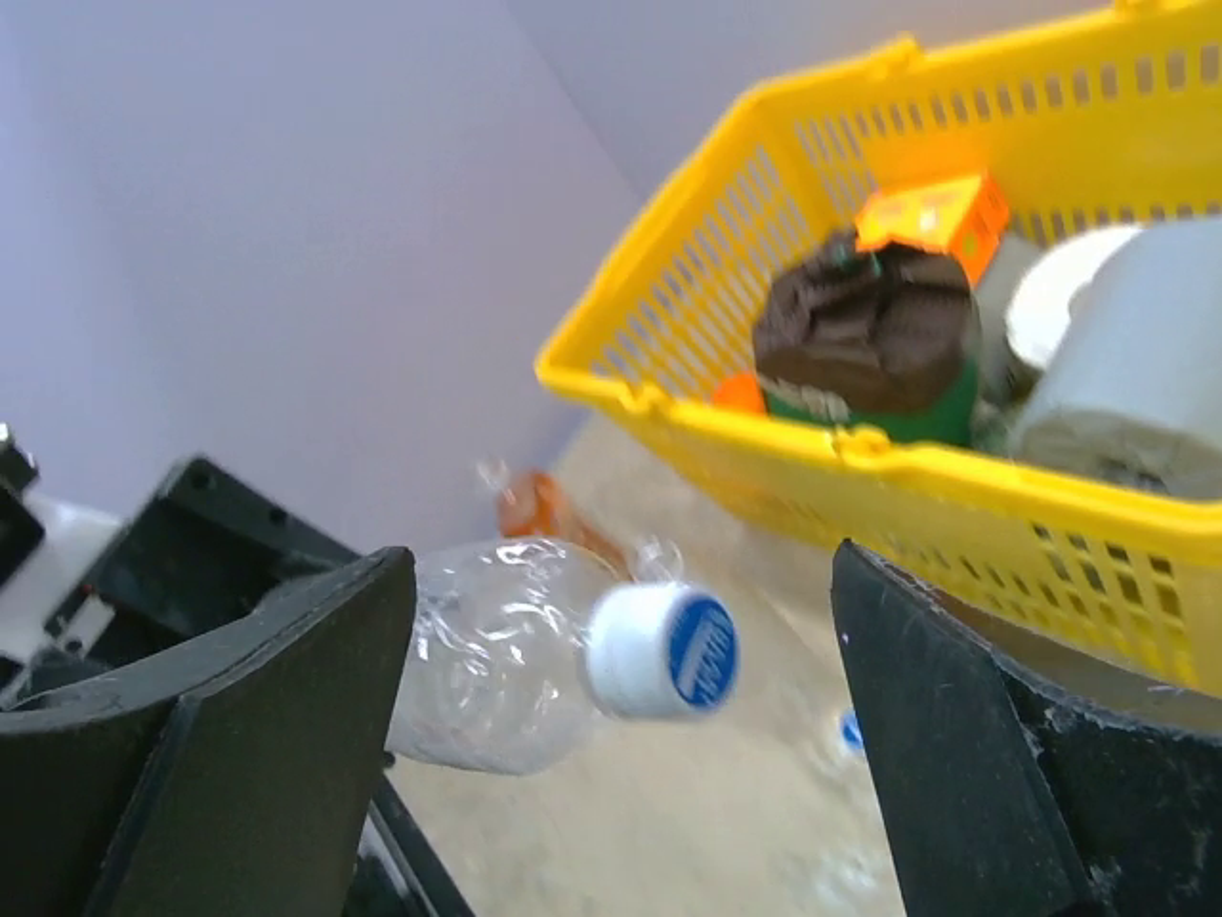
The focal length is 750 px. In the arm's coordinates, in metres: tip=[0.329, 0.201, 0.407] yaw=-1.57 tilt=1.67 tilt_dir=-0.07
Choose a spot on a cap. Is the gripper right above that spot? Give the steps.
Cap: at (663, 640)
Going straight down, the gripper lands at: (679, 615)
Offset right in the picture ~ -0.003 m
Offset up in the picture ~ -0.007 m
Picture right, in the arm's axes = (cos(yaw), sin(yaw)) = (cos(-1.57), sin(-1.57)) = (0.001, -1.000)
Picture up, in the arm's axes = (-sin(yaw), cos(yaw)) = (1.000, 0.001)
Move = offset right * picture right + offset up * picture up = -0.003 * (0.001, -1.000) + (-0.007) * (1.000, 0.001) = (-0.007, 0.003) m
Target = tip + move = (0.329, 0.201) + (-0.007, 0.003) = (0.322, 0.204) m
Length of the move = sqrt((-0.007)**2 + 0.003**2) = 0.008 m
Lined up (within 0.02 m)? 0.008 < 0.02, so yes
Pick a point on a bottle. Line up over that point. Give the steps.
Bottle: at (537, 644)
Going straight down, the gripper lands at: (679, 615)
Offset right in the picture ~ -0.037 m
Offset up in the picture ~ 0.005 m, after correcting for the viewing angle (in raw pixels, the point is below the landing spot)
Picture right, in the arm's axes = (cos(yaw), sin(yaw)) = (cos(-1.57), sin(-1.57)) = (0.001, -1.000)
Picture up, in the arm's axes = (-sin(yaw), cos(yaw)) = (1.000, 0.001)
Move = offset right * picture right + offset up * picture up = -0.037 * (0.001, -1.000) + 0.005 * (1.000, 0.001) = (0.005, 0.037) m
Target = tip + move = (0.329, 0.201) + (0.005, 0.037) = (0.334, 0.238) m
Length of the move = sqrt(0.005**2 + 0.037**2) = 0.037 m
Lined up before moving (within 0.02 m)? 0.037 >= 0.02, so no
